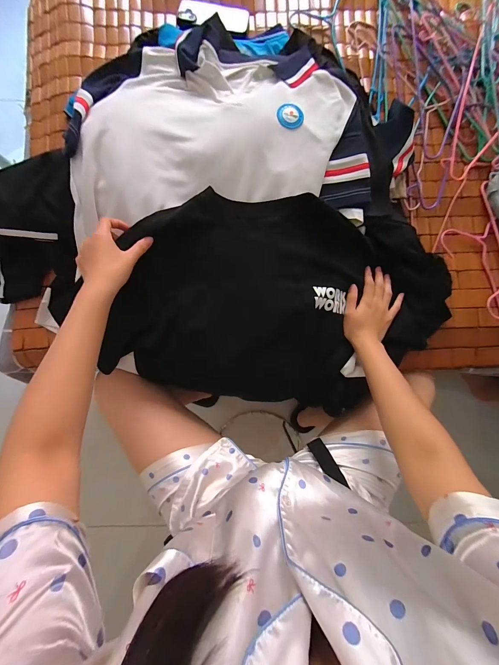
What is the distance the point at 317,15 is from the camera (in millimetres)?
598

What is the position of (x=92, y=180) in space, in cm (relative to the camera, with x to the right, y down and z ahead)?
(-26.3, -25.5, 45.3)

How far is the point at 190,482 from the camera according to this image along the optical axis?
460 millimetres

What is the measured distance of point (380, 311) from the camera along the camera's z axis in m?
0.52

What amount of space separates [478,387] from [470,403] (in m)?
0.09

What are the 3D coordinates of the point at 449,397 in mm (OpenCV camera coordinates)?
(850, 276, 1151)

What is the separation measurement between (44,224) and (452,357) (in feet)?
2.81

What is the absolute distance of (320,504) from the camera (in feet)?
1.09

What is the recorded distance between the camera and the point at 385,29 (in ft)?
1.90

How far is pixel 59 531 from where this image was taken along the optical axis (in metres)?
0.21

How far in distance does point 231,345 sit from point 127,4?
0.79 m

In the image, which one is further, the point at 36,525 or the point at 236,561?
the point at 236,561

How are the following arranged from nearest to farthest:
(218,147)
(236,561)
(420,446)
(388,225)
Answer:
(236,561)
(420,446)
(218,147)
(388,225)

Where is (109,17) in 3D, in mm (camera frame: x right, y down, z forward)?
(-306, -690, 594)

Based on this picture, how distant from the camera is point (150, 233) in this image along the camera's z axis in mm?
450

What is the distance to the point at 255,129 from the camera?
0.48 metres

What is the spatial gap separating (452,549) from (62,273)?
2.216ft

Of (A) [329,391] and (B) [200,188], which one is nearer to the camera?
(B) [200,188]

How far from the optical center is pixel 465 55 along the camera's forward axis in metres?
0.56

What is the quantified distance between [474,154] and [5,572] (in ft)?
3.07

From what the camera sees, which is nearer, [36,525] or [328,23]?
[36,525]

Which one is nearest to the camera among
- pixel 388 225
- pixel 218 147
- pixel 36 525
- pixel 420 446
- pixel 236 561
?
pixel 36 525

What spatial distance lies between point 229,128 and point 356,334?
1.422ft
